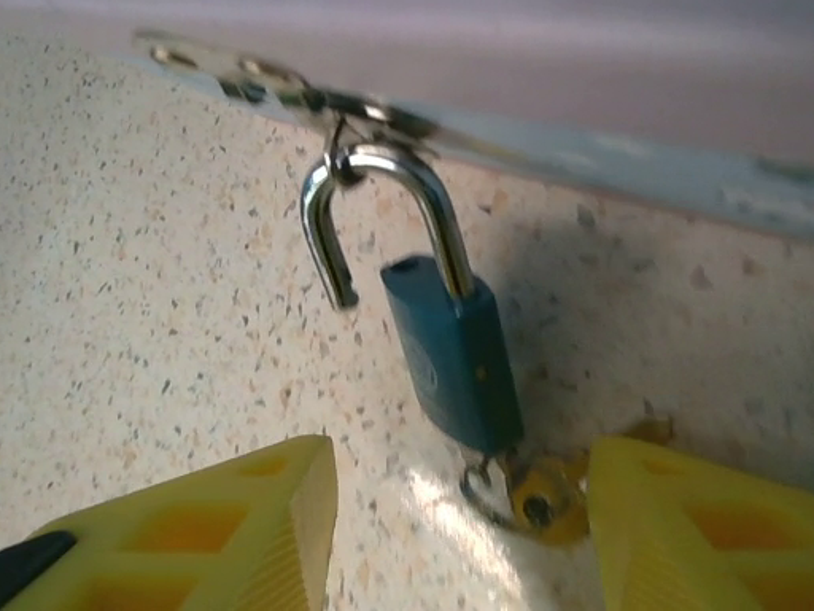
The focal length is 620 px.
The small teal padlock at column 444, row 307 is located 25 mm from the end effector's fingertips.
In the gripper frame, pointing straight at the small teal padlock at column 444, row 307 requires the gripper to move up.
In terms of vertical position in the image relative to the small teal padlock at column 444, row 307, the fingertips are further down.
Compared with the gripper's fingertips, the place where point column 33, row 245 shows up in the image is higher.
